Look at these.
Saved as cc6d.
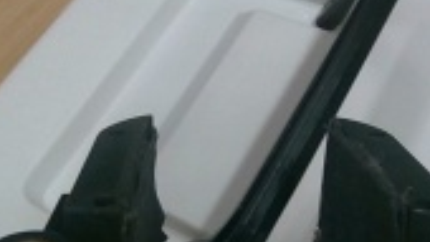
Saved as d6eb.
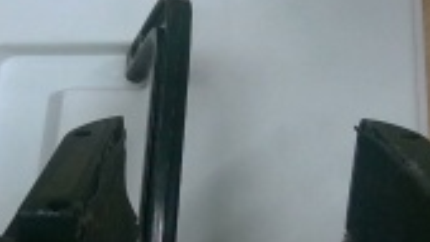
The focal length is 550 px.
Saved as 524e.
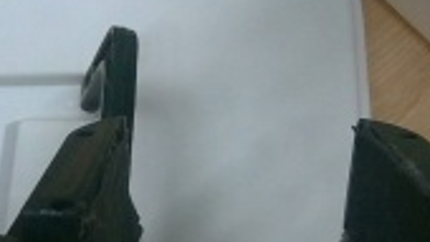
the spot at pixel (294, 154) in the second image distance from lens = 17 centimetres
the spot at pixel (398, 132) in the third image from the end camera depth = 16 centimetres
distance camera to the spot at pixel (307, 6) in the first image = 19 centimetres
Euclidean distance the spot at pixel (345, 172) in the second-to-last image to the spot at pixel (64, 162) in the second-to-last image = 10 centimetres
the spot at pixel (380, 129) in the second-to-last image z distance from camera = 10 centimetres
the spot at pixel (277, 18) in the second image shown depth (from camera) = 18 centimetres
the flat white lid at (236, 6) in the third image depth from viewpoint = 19 centimetres
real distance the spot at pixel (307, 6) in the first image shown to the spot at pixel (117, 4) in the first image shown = 7 centimetres
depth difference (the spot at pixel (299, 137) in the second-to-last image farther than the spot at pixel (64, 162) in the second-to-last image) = 8 centimetres
